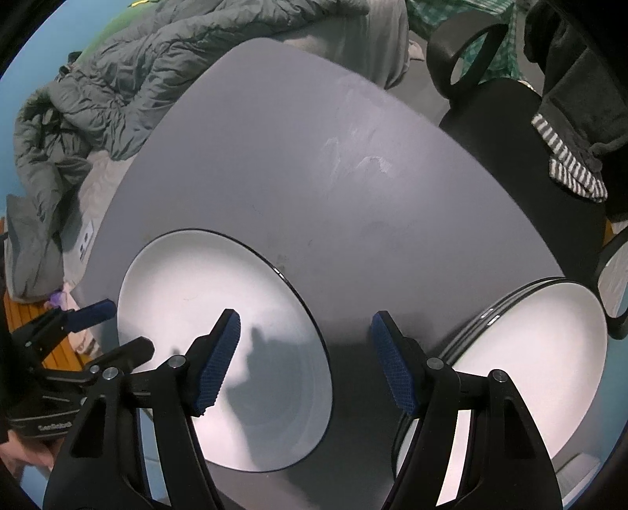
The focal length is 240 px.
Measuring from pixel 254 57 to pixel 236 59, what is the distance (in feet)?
0.063

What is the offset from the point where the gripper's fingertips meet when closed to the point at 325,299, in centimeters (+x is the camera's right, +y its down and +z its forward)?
(1.2, -1.0, 1.1)

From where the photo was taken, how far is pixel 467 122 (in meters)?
0.304

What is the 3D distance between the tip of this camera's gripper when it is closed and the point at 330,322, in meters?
0.018

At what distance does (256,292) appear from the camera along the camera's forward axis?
5.50 inches

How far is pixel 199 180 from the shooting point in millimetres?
164

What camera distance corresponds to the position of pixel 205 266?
0.141m

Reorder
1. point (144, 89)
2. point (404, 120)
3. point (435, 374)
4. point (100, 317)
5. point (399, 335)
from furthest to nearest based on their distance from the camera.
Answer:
point (144, 89), point (100, 317), point (404, 120), point (399, 335), point (435, 374)

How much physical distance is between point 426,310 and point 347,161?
10.1cm

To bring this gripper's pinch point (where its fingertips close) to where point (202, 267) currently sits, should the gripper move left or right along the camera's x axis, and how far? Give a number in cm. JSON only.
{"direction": "left", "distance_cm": 6.5}

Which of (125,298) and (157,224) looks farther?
(157,224)

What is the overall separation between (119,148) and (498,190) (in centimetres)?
85.9

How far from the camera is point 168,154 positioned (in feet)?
0.567

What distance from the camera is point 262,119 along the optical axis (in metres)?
0.152

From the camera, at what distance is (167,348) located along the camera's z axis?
16.2 cm

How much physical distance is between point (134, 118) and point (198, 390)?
774 millimetres

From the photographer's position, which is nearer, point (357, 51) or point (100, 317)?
point (100, 317)

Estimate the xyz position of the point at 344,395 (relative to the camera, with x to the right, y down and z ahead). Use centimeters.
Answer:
(2.6, 9.1, 13.5)

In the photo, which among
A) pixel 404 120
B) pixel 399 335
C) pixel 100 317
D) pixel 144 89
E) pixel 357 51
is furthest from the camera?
pixel 357 51

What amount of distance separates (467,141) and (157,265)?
1.493 ft

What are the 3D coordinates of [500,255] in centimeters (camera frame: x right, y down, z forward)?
(12.1, 0.1, 11.3)

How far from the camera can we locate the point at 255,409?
0.489ft

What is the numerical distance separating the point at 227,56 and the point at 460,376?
285mm

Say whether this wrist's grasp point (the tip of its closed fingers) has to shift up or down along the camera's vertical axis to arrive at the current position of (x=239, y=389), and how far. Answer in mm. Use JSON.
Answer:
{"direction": "down", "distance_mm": 62}

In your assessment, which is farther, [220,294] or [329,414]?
[220,294]

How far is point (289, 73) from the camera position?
14.9 cm

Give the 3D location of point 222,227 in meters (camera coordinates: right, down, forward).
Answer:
(-0.056, -0.019, 0.158)
